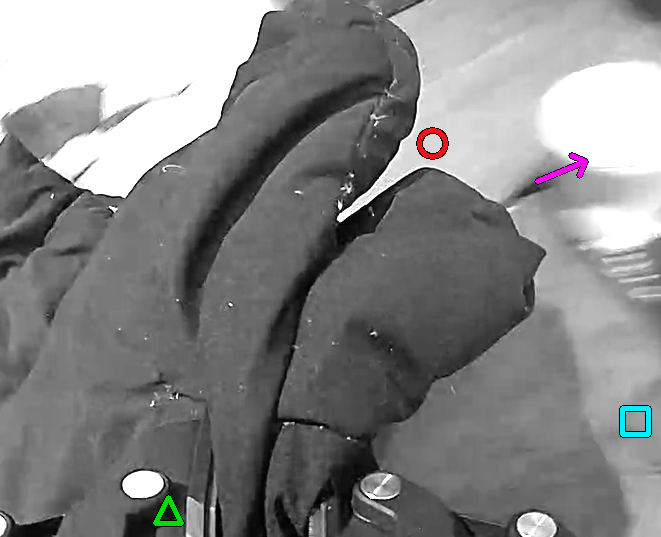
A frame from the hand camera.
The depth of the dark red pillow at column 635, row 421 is 0.361 m.
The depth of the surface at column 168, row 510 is 0.073 m.
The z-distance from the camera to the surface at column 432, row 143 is 1.576 m.
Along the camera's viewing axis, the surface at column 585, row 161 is 0.785 m out.
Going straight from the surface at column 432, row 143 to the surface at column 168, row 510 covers 1.602 m.
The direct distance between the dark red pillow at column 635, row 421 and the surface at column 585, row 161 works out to 0.550 m.
